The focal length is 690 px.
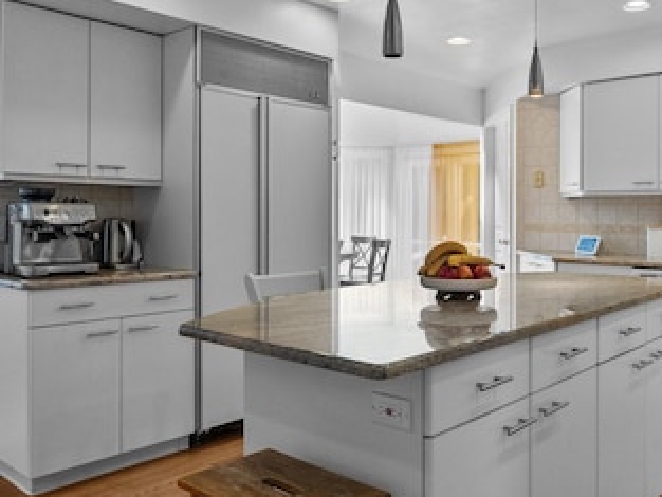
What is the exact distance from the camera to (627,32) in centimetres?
439

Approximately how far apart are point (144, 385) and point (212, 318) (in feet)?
5.22

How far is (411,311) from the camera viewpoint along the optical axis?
6.76 feet

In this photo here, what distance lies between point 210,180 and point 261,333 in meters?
2.03

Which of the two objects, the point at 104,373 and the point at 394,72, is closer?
the point at 104,373

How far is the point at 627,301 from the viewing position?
2.16 meters

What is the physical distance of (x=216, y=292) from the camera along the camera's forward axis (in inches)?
145

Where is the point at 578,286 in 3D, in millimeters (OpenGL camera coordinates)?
(981, -150, -2618)

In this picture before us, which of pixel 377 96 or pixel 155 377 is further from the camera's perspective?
pixel 377 96

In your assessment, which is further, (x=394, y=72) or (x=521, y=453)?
(x=394, y=72)

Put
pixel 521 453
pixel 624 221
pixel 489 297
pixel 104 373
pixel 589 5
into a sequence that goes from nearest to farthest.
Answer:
pixel 521 453
pixel 489 297
pixel 104 373
pixel 589 5
pixel 624 221

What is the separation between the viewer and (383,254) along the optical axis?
9.19m

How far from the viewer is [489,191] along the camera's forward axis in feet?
20.5

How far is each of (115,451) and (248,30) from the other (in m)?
2.20

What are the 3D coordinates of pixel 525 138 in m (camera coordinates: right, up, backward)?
(1.65, 0.93, -5.63)

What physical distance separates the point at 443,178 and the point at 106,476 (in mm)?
6971

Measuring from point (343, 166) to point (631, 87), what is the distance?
6.51m

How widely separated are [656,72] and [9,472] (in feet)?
14.0

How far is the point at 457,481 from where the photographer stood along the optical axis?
1.53m

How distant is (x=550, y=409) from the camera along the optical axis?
1837mm

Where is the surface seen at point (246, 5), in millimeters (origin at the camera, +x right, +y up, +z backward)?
(-433, 1286, -3685)

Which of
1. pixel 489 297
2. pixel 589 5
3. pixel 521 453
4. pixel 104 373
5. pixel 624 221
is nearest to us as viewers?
pixel 521 453

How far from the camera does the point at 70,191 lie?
381cm
